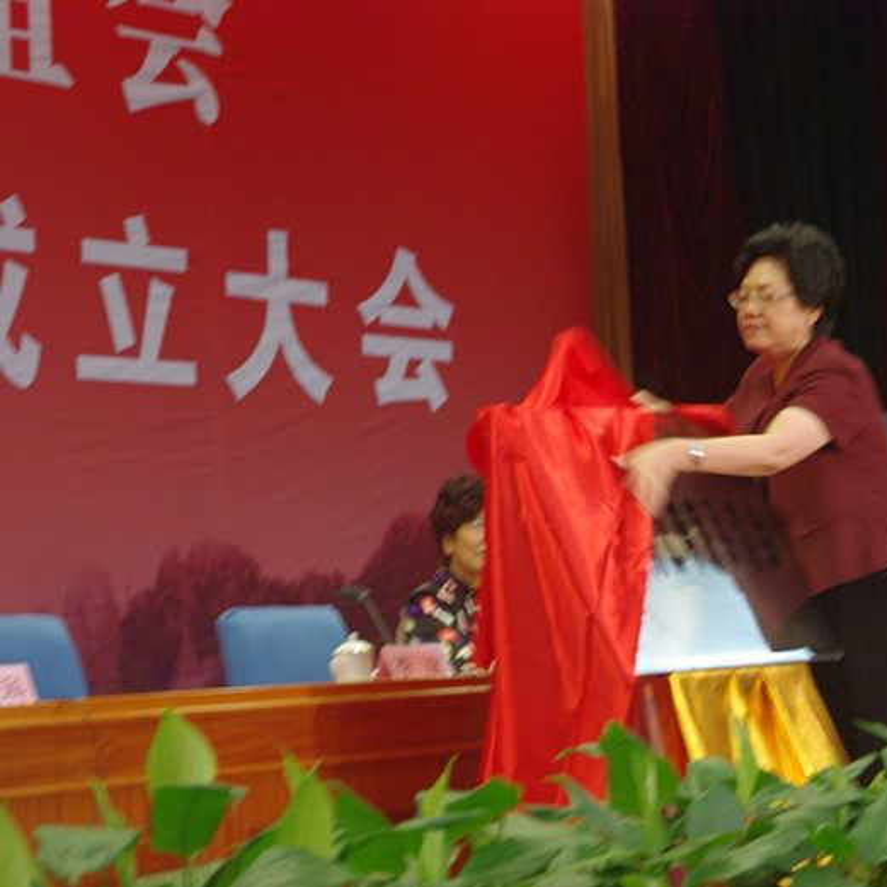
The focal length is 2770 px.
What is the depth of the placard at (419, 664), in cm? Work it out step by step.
Opposite edges: (376, 670), (453, 669)
True span ≈ 17.9 cm
Span in the image = √((453 − 376)² + (670 − 669)²) = 77 px
Depth = focal length × true span ÷ span in the image = 2770 × 17.9 ÷ 77 = 643.9 cm
